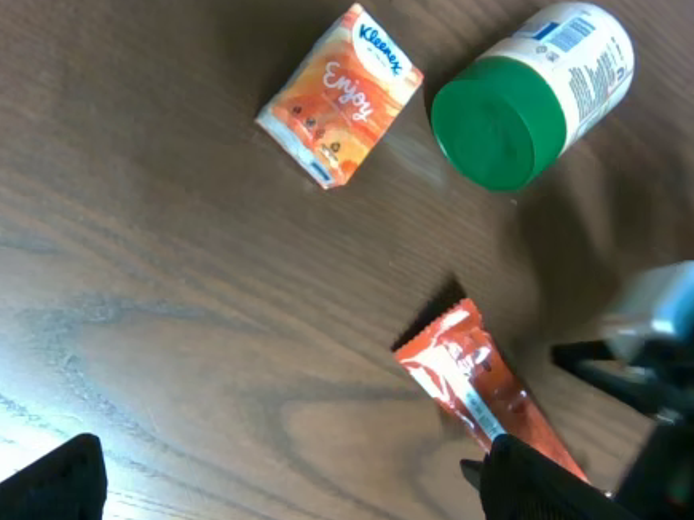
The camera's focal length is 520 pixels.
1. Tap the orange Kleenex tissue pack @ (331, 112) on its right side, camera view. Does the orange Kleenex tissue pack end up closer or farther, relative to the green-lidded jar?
farther
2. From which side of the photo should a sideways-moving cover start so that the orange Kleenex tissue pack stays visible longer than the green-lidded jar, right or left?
right
